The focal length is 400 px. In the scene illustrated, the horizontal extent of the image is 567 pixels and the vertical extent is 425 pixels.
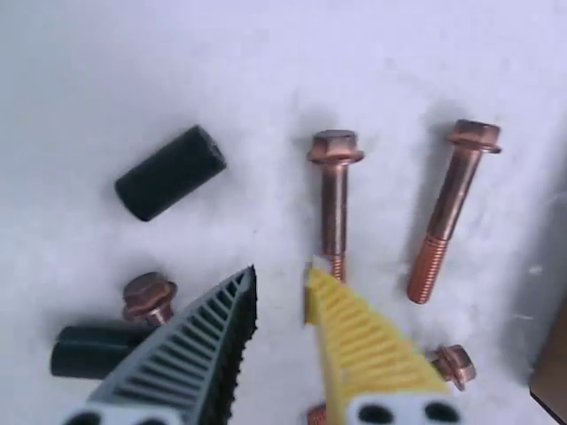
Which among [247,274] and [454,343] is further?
[454,343]

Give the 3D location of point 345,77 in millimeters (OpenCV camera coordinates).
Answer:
(22, -50, 146)

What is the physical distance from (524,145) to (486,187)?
21mm

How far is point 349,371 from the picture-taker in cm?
9.0

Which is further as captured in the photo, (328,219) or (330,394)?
(328,219)

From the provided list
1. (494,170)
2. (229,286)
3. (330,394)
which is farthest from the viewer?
(494,170)

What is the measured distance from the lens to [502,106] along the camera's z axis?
0.15 meters

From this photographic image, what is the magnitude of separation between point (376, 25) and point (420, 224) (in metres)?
0.08

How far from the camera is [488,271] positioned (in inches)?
6.67

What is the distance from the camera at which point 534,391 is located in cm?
18.9

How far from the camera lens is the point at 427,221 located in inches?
6.39

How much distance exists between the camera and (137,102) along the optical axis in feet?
0.47

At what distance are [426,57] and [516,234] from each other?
0.08 meters

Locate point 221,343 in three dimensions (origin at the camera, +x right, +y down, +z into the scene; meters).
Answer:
(-0.015, 0.030, 0.095)

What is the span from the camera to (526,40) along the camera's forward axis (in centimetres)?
14.8

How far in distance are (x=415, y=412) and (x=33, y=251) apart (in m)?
0.14

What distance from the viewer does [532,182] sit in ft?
0.53

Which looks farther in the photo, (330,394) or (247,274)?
(247,274)

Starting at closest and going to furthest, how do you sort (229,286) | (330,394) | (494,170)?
(330,394) → (229,286) → (494,170)

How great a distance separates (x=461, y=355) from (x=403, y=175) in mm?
84

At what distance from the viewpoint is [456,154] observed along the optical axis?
0.498 feet

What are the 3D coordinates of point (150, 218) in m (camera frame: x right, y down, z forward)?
(-0.047, 0.001, 0.141)
